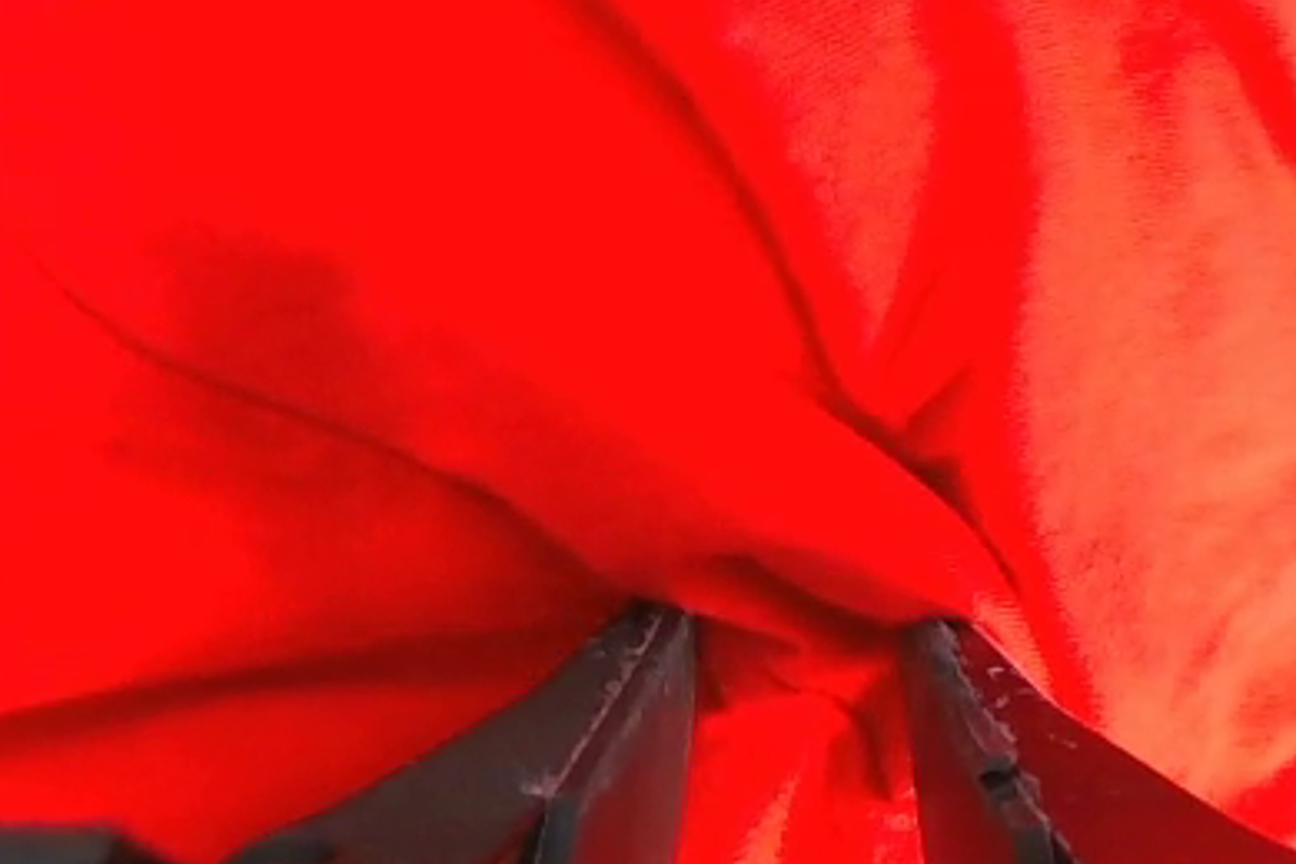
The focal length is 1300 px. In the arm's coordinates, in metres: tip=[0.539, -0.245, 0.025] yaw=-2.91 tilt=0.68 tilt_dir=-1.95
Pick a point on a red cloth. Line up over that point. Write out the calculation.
Red cloth: pixel (413, 157)
Going straight down, the gripper lands at: (789, 622)
Offset right in the picture ≈ -0.038 m
Offset up in the picture ≈ 0.053 m
Picture right, in the arm's axes = (cos(yaw), sin(yaw)) = (cos(-2.91), sin(-2.91)) = (-0.973, -0.230)
Picture up, in the arm's axes = (-sin(yaw), cos(yaw)) = (0.230, -0.973)
Move = offset right * picture right + offset up * picture up = -0.038 * (-0.973, -0.230) + 0.053 * (0.230, -0.973) = (0.049, -0.043) m
New position = tip + move = (0.539, -0.245) + (0.049, -0.043) = (0.588, -0.288) m
Distance to move = sqrt(0.049^2 + (-0.043)^2) = 0.065 m
Lined up already (within 0.02 m)? 0.065 >= 0.02, so no
